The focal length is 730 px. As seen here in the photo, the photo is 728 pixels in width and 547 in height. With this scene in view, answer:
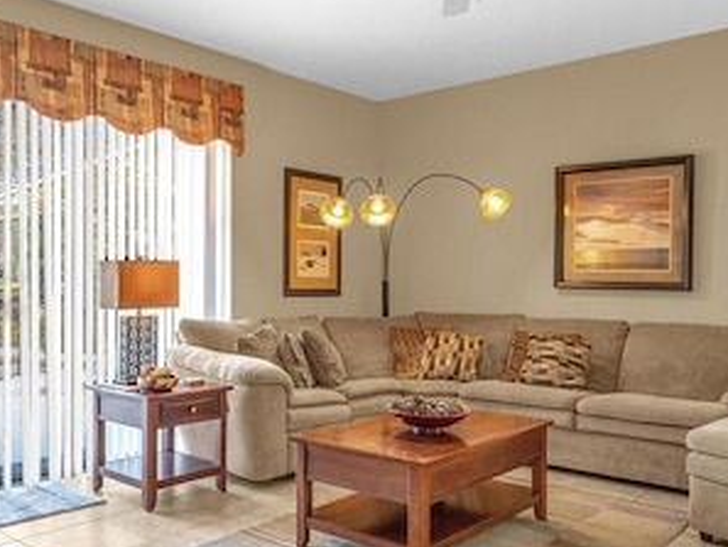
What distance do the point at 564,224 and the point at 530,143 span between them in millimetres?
678

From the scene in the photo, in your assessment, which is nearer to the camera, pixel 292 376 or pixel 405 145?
pixel 292 376

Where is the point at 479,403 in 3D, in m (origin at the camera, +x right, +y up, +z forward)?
(0.74, -0.88, 5.00)

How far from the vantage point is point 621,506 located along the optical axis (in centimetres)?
401

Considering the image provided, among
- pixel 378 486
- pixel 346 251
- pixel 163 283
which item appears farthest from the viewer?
pixel 346 251

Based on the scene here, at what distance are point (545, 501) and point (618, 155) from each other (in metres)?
2.68

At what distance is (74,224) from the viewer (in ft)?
13.6

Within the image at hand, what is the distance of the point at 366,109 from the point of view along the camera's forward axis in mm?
6491

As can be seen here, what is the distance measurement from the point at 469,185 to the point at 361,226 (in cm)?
95

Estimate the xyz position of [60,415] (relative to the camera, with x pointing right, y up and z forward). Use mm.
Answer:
(-1810, -845, 4071)

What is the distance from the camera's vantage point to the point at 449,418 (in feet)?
10.8

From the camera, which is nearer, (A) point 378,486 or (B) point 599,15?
(A) point 378,486

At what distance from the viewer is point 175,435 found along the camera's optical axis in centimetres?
444

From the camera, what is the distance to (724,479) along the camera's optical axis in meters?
3.44

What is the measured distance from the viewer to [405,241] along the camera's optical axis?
6.40 metres

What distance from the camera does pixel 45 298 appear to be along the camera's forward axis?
158 inches

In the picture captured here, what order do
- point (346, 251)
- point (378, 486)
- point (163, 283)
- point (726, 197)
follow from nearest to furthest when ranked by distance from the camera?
point (378, 486) < point (163, 283) < point (726, 197) < point (346, 251)

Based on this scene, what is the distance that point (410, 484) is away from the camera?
283 centimetres

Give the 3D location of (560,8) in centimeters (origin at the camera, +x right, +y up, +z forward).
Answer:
(109, 150, 454)

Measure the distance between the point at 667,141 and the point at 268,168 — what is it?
270 centimetres

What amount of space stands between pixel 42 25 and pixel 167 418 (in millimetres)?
2284

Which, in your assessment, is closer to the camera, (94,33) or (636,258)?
(94,33)

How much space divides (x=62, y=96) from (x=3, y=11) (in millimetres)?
516
